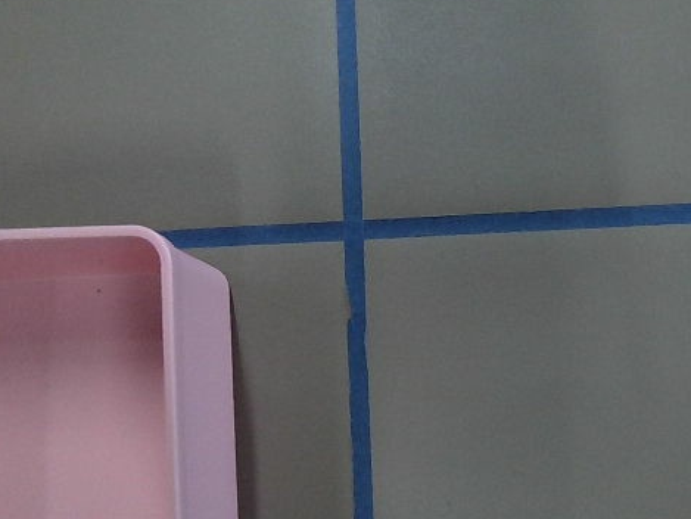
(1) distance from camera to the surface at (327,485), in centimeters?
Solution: about 35.1 centimeters
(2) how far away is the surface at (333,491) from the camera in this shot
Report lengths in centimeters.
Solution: about 35.0 centimeters
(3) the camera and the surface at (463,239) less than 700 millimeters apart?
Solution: yes
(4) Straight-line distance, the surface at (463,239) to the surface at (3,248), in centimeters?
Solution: about 21.0 centimeters
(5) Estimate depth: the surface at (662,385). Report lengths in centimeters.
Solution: about 33.5 centimeters
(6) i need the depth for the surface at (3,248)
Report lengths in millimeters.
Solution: about 287 millimeters
